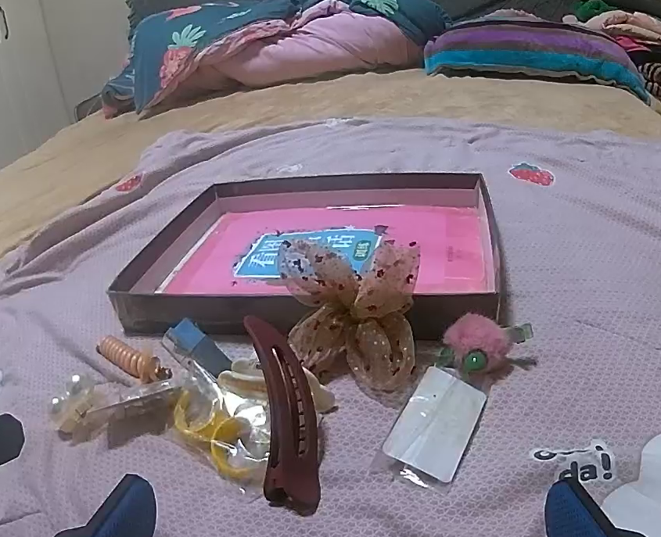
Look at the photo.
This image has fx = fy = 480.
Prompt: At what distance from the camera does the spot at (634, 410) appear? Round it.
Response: about 24 cm

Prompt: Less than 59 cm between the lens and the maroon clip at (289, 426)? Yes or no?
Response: yes

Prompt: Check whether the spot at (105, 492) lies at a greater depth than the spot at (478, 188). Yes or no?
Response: no

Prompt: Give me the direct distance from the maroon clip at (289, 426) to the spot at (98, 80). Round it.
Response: about 296 cm

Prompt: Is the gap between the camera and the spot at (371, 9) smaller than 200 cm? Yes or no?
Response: yes

